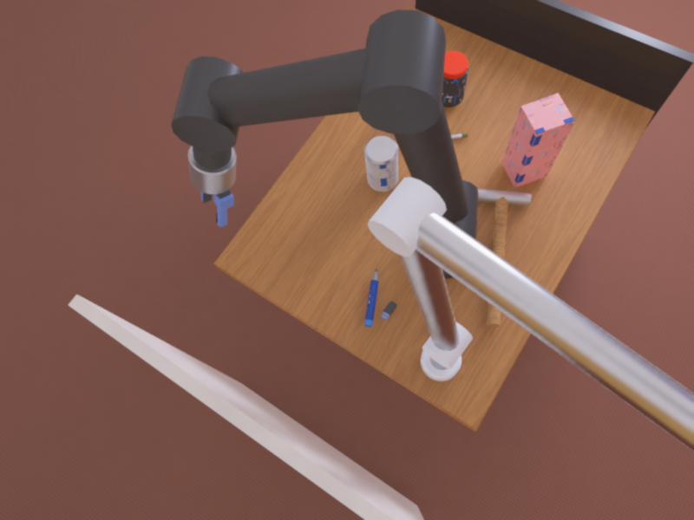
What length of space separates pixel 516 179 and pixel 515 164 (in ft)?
0.124

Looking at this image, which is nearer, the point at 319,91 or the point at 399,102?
the point at 399,102

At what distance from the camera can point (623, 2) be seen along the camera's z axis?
7.003 feet

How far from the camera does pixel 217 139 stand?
32.09 inches

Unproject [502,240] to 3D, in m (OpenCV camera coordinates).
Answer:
(0.306, -0.038, 1.105)

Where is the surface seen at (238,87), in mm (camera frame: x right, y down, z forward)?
(-143, -228, 742)

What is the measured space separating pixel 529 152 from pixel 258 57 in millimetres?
1469

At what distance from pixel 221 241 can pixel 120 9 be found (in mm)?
1189

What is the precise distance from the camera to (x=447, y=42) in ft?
4.310

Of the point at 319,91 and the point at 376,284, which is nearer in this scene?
the point at 319,91

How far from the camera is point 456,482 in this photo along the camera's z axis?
1.601m

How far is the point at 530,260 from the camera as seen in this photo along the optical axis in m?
1.111

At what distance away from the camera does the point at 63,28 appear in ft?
7.672

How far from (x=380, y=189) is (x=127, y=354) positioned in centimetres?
111.0

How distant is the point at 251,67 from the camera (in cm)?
218.2

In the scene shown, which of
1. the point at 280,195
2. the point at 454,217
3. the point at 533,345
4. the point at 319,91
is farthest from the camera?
the point at 533,345

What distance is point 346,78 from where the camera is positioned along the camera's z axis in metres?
0.644
